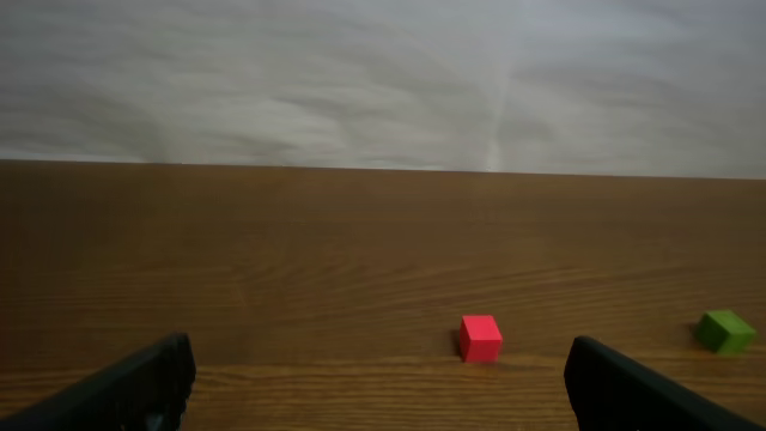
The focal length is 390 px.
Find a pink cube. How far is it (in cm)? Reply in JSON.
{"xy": [481, 338], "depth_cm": 30.5}
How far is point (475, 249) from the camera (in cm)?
46.3
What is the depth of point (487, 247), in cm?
46.7
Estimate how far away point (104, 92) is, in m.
0.566
